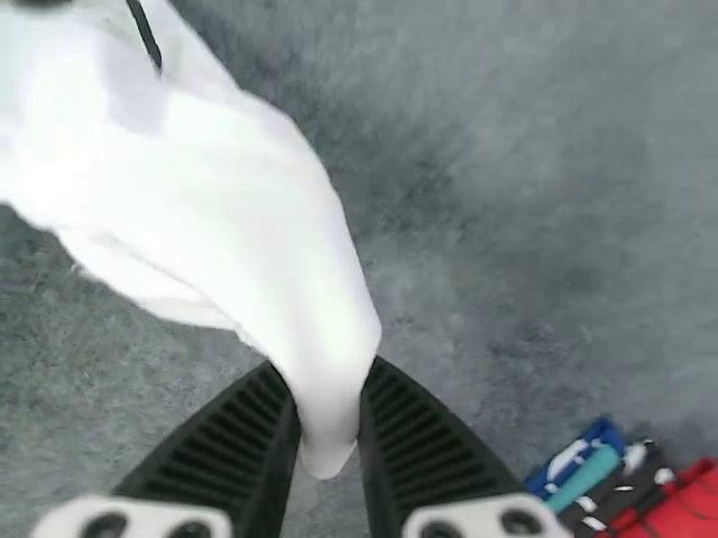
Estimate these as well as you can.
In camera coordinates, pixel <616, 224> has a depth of 30 cm.
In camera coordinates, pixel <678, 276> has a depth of 31 cm.
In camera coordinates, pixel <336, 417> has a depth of 12 cm.
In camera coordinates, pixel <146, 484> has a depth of 8 cm.
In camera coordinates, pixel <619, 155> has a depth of 30 cm.
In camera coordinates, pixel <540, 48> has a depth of 28 cm.
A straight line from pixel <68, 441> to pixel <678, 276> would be 36 cm long.
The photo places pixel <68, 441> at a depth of 26 cm.
